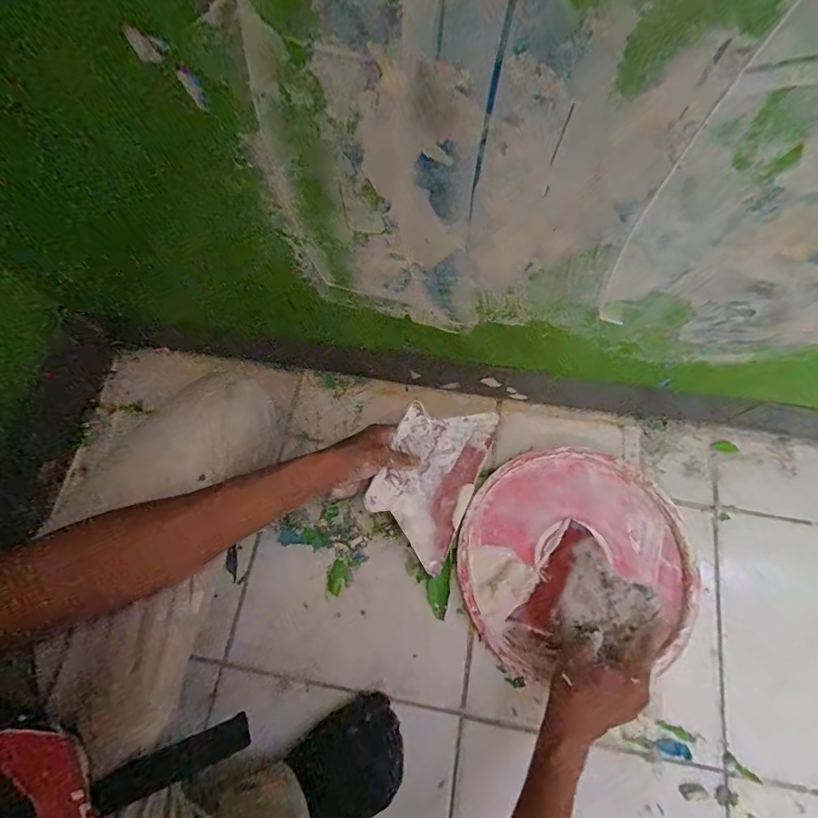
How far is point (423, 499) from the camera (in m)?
0.557
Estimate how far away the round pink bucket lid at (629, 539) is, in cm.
55.8
